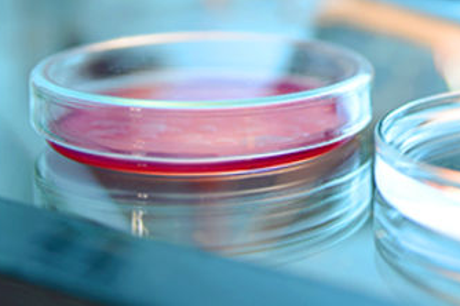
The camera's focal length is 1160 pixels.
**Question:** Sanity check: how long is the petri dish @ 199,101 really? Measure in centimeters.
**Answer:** roughly 9.6 cm

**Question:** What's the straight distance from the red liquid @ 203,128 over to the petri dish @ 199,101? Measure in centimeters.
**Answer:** roughly 1.7 cm

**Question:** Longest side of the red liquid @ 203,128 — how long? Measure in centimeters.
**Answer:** roughly 8.1 cm

